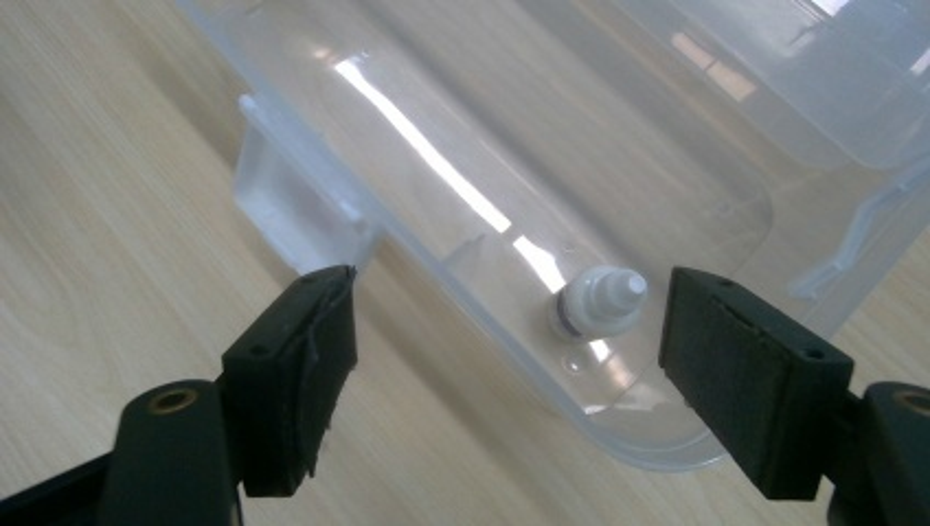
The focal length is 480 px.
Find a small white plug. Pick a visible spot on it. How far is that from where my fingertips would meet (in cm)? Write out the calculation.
Where the fingertips would meet: at (501, 290), depth ≈ 11.2 cm
Small white plug: at (597, 303), depth ≈ 18.6 cm
Forward = object depth - fingertip depth = 18.6 - 11.2 = 7.4 cm
Right of the fingertips ≈ 4.3 cm
Down from the fingertips ≈ 0.9 cm
Total distance = sqrt(forward^2 + right^2 + down^2) = sqrt(7.4^2 + 4.3^2 + 0.9^2) = 8.6 cm
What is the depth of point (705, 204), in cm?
26.3
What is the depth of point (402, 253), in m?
0.253
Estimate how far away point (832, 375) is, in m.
0.066
